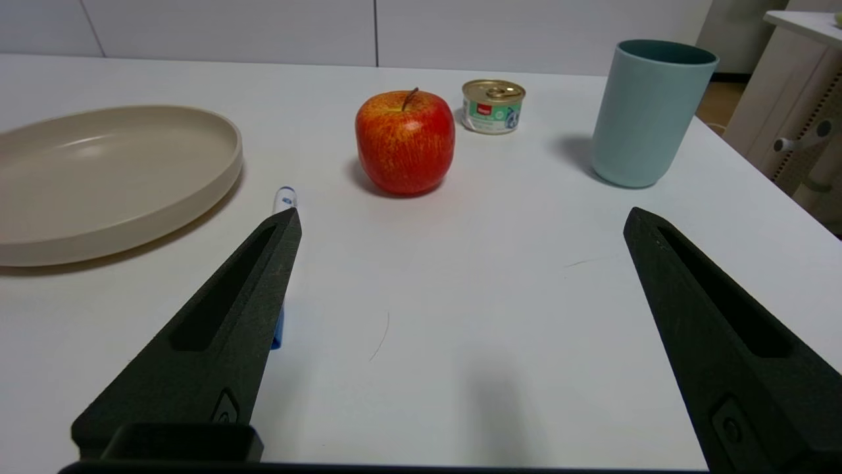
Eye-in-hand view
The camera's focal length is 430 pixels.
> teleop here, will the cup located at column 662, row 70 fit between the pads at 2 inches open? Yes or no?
No.
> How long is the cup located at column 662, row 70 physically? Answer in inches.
It's about 4.6 inches long.
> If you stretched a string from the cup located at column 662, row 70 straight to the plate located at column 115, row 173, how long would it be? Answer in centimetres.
Roughly 43.1 centimetres in a straight line.
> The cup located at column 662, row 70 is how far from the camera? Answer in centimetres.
29.7 centimetres or so.
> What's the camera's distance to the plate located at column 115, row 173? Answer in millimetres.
The depth is 353 millimetres.
